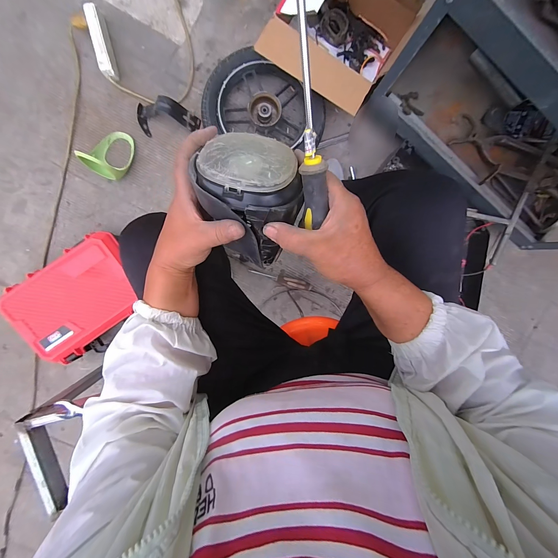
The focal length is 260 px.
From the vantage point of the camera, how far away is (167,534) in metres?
0.160

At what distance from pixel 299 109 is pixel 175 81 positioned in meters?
0.393

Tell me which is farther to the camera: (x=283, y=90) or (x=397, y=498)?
(x=283, y=90)

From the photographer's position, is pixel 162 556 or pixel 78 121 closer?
pixel 162 556

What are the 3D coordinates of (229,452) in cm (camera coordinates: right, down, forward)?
(-4.2, 14.8, 21.9)

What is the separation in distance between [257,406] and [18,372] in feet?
3.451

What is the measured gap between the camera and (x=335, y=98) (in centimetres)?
71.6

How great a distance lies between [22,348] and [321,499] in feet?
3.635

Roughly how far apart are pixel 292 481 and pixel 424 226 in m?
0.375

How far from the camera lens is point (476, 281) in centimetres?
81.8

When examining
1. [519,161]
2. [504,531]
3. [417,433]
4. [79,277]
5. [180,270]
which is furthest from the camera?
[519,161]

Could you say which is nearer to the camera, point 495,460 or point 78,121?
point 495,460

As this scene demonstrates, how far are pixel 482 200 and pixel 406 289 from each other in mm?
693

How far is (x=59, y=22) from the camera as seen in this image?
30.77 inches

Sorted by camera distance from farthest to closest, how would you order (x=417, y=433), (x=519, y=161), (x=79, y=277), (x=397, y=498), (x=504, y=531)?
(x=519, y=161) > (x=79, y=277) > (x=417, y=433) > (x=397, y=498) > (x=504, y=531)

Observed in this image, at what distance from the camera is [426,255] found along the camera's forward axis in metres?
0.394

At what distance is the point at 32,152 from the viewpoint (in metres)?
0.833

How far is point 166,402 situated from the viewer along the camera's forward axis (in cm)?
29.7

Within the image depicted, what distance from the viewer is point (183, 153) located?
10.11 inches

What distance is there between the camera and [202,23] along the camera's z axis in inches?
30.96

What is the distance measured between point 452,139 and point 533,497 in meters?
0.908

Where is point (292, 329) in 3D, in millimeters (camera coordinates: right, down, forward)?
(31, 112, 573)

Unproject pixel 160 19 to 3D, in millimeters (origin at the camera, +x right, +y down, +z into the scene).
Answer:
(-366, -799, 788)
